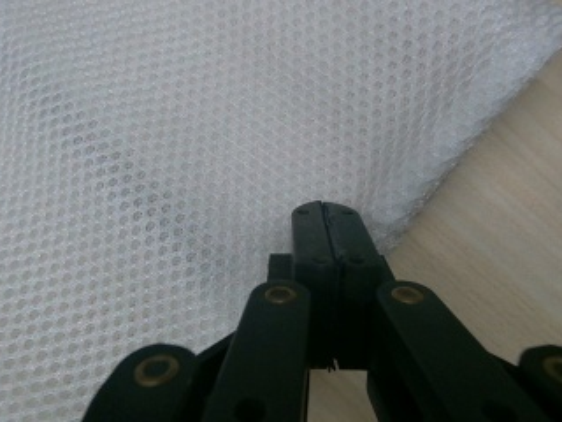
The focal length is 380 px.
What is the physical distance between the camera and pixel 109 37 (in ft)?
0.434

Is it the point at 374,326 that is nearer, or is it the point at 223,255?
the point at 374,326

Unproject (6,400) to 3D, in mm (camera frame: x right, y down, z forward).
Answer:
(-73, 50, 103)

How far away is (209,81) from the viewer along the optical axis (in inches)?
5.05

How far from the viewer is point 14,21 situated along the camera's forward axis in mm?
139

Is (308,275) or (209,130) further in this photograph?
(209,130)

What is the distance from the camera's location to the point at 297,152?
0.337 feet

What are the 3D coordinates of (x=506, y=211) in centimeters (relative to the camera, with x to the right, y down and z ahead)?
(6.7, 0.0, 11.1)

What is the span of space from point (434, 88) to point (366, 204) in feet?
0.112

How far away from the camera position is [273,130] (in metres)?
0.107

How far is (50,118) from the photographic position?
0.134 m

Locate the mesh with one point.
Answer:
[137, 176]

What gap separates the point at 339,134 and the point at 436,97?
2.6cm

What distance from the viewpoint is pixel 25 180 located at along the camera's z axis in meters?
0.133

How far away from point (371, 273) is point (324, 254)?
0.010 metres

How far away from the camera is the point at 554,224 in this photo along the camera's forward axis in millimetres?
108

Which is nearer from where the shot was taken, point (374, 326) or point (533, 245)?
point (374, 326)

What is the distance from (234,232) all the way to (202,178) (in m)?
0.032
